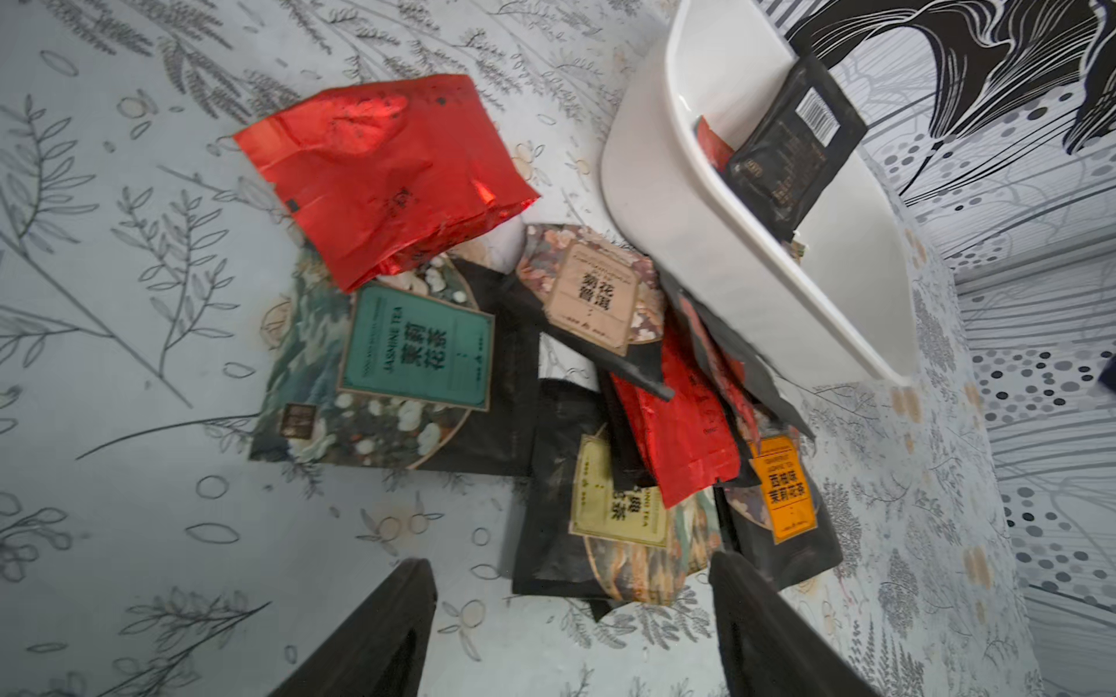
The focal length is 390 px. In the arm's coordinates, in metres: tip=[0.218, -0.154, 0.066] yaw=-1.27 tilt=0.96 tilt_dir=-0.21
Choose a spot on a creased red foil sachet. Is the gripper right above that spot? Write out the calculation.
Creased red foil sachet: pixel (387, 175)
Spot straight below the gripper: (474, 548)
Error right in the image ≈ -0.048 m
Error up in the image ≈ 0.112 m
Image right, in the arm's axes = (cos(yaw), sin(yaw)) = (cos(-1.27), sin(-1.27)) = (0.296, -0.955)
Image up, in the arm's axes = (-sin(yaw), cos(yaw)) = (0.955, 0.296)
Move = error right · image right + error up · image up = -0.048 · (0.296, -0.955) + 0.112 · (0.955, 0.296) = (0.093, 0.079) m
Target = tip + move = (0.218, -0.154) + (0.093, 0.079) = (0.311, -0.075) m
Distance to move = √(0.093² + 0.079²) = 0.122 m
Lined up (within 0.02 m)? 0.122 ≥ 0.02, so no
